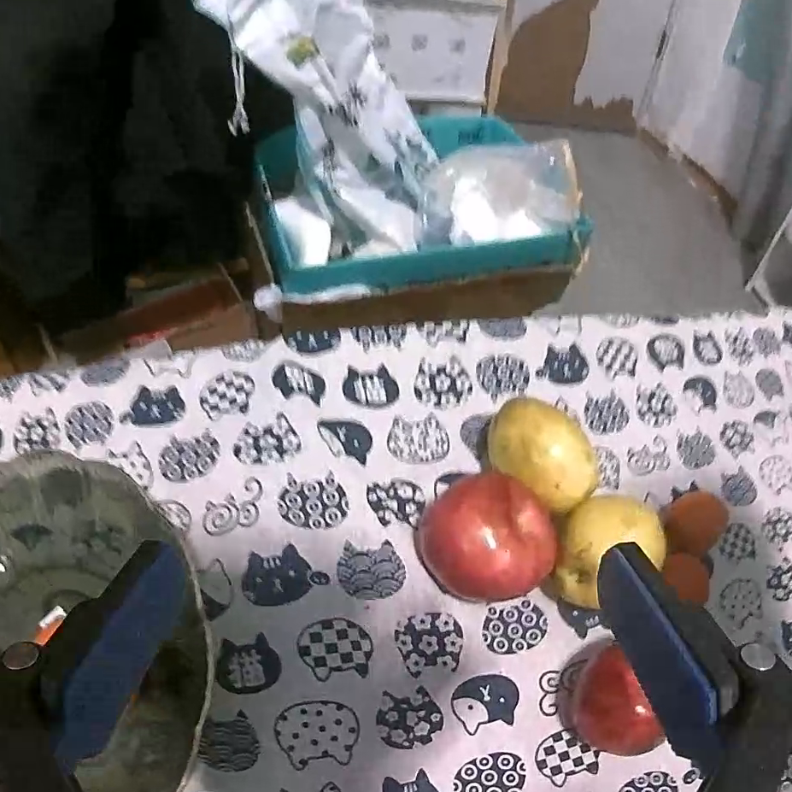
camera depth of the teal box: 57.7 centimetres
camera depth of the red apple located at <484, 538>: 25.3 centimetres
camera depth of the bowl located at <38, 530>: 29.5 centimetres
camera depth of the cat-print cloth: 21.2 centimetres
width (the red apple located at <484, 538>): 7.0 centimetres
